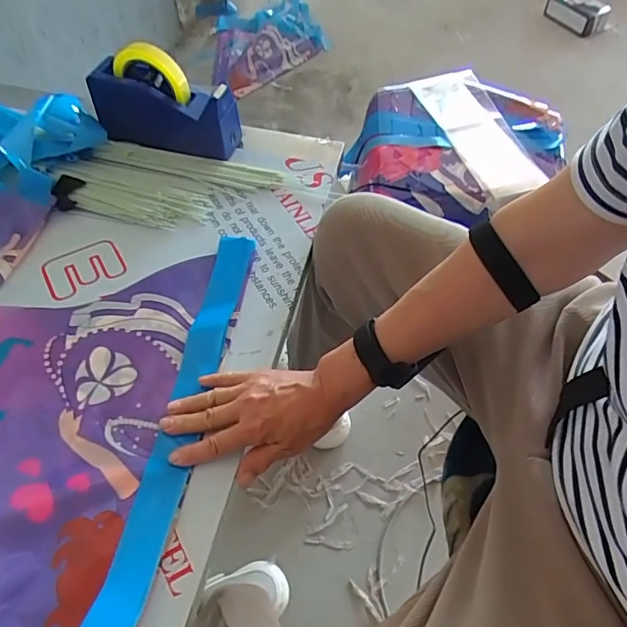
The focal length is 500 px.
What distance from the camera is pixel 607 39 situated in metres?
1.848

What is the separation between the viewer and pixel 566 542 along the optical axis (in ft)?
1.212

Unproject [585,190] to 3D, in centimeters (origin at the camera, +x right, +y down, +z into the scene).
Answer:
(17.2, -7.8, 31.7)

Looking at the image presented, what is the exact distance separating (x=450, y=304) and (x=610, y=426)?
144 millimetres

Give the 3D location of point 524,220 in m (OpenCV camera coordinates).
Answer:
(0.155, -0.068, 0.369)

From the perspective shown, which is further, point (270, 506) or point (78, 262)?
point (270, 506)

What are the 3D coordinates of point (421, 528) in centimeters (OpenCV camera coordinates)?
(19.2, 38.2, 89.2)

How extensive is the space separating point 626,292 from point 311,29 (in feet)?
6.211

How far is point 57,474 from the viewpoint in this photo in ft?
1.583

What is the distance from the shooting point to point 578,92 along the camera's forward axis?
1.784 metres

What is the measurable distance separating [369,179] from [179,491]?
53.7 cm

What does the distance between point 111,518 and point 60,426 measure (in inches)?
4.38

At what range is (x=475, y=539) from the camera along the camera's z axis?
1.369ft

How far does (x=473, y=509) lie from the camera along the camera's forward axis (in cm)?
49.1

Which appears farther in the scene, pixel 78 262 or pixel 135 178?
pixel 135 178

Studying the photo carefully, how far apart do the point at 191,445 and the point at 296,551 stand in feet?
1.586

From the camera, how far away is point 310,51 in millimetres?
1813

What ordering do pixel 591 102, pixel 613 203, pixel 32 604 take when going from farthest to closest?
1. pixel 591 102
2. pixel 32 604
3. pixel 613 203

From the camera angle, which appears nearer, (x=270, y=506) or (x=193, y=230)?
(x=193, y=230)

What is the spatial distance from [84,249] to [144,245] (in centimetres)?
7.7

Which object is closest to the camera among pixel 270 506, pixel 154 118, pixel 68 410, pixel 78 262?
pixel 68 410

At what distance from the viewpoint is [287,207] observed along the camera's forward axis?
2.301 ft

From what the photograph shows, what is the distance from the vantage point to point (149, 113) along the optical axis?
696 millimetres
